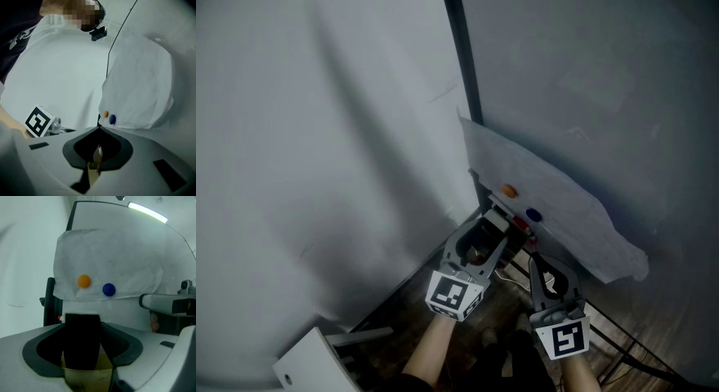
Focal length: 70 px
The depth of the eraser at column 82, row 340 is 0.092 meters.
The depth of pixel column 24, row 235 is 0.226 meters.
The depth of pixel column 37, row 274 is 0.260 meters.
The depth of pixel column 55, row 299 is 0.140 meters.
